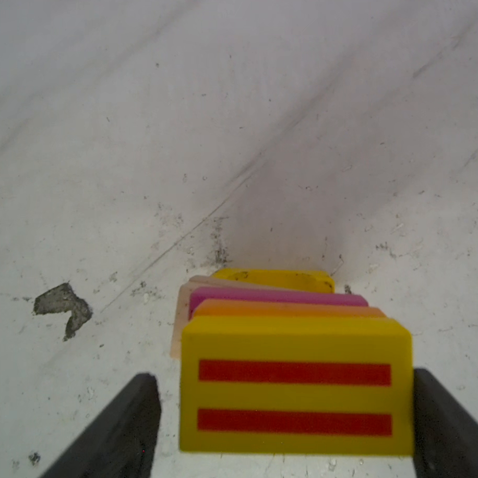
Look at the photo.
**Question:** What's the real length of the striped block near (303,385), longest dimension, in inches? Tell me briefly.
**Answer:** It comes to about 2.2 inches.

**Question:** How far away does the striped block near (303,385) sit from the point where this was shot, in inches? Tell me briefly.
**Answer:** The depth is 3.3 inches.

